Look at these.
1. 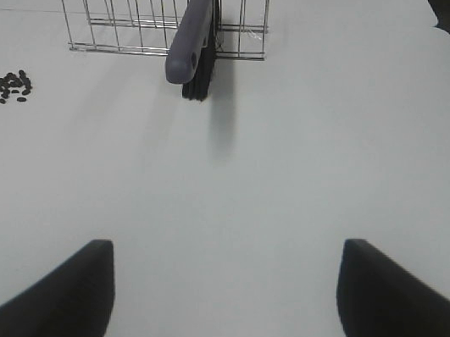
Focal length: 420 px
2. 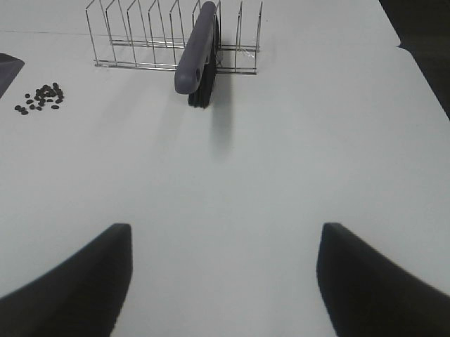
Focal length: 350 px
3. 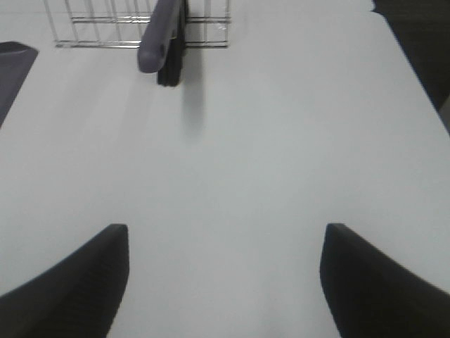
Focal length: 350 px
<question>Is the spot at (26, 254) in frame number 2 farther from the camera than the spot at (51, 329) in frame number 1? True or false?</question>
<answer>True</answer>
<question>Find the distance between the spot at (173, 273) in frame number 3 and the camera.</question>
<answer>14.2 inches</answer>
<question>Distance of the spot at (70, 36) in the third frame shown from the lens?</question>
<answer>24.9 inches</answer>
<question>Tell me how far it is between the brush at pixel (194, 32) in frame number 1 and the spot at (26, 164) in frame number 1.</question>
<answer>9.6 inches</answer>
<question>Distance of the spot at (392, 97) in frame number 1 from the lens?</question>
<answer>22.7 inches</answer>
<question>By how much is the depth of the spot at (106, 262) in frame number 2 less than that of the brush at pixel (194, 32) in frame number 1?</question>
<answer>14.0 inches</answer>
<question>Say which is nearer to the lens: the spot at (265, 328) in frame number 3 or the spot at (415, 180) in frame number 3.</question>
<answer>The spot at (265, 328) in frame number 3</answer>
